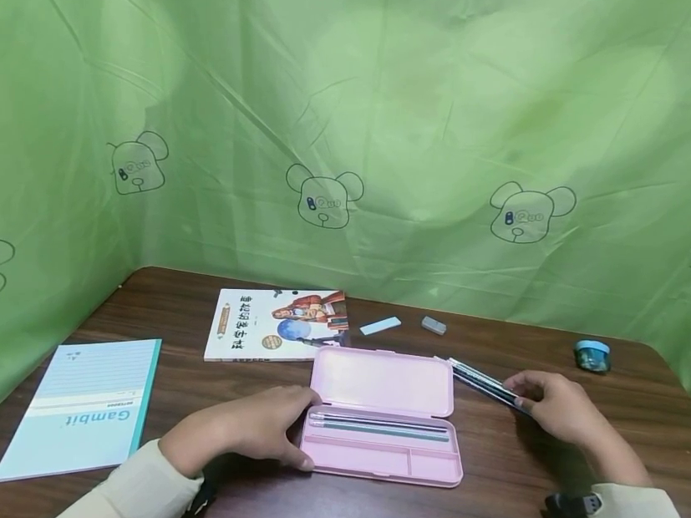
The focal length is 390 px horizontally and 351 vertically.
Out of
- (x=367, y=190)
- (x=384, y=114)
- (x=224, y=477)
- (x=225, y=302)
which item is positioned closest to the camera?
(x=224, y=477)

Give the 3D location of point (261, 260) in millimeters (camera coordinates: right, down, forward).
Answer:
(-156, 3, 721)

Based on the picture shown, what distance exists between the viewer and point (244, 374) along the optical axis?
569 millimetres

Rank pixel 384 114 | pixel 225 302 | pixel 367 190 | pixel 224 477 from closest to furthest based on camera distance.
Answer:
pixel 224 477
pixel 384 114
pixel 367 190
pixel 225 302

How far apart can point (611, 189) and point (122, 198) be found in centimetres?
75.3

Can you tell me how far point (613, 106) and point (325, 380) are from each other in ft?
1.785

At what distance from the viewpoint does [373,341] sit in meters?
0.659

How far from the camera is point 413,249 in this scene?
658mm

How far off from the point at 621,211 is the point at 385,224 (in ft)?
1.142

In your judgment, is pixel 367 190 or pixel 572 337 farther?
pixel 572 337

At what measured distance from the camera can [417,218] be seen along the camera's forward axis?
2.034 feet

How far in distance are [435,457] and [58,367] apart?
0.540 metres

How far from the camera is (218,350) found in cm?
59.8

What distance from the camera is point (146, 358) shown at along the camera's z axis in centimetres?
57.3

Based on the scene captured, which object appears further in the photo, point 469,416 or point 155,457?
point 469,416

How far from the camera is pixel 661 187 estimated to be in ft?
1.840

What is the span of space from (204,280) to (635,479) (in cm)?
70.0

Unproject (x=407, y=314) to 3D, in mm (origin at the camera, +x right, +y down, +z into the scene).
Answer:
(115, 115, 724)

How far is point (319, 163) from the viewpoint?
581 millimetres

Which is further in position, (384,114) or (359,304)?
(359,304)

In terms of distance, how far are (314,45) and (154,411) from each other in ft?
1.863

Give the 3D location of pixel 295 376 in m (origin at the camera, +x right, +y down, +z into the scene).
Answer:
(-0.074, 0.192, 0.568)

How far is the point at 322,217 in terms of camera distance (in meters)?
0.634
